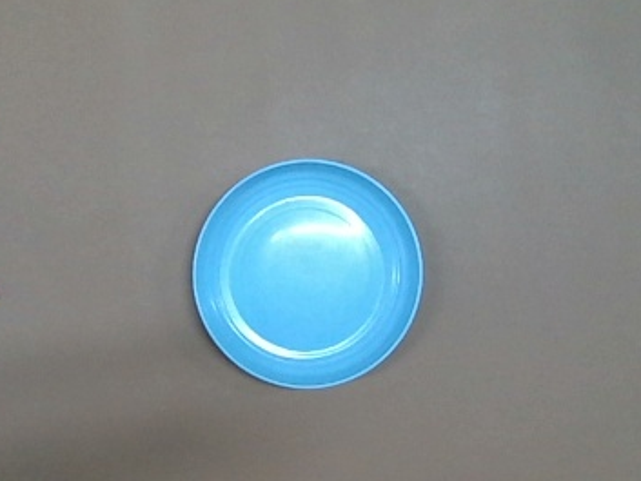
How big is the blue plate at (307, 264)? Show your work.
Real span ≈ 19.6 cm
Edges: (193, 274), (422, 274)
Span in pixels = 422 - 193 = 229 px
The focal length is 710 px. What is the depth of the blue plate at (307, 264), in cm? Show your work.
Depth = focal length × real span / span in pixels = 710 × 19.6 / 229 = 60.8 cm
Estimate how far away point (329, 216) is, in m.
0.616
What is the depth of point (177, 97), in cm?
61.5
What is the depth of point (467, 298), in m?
0.624
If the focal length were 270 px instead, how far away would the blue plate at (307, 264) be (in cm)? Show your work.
Depth = focal length × real span / span in pixels = 270 × 19.6 / 229 = 23.1 cm
